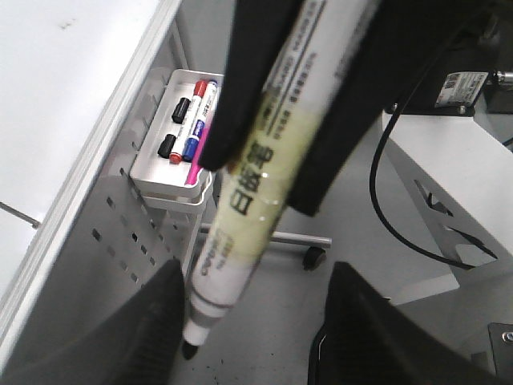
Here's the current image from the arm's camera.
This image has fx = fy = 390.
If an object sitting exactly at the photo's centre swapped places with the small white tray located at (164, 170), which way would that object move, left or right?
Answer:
Left
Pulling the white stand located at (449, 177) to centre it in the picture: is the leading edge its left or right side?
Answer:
Left
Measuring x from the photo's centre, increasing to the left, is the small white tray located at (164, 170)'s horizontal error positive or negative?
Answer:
Positive
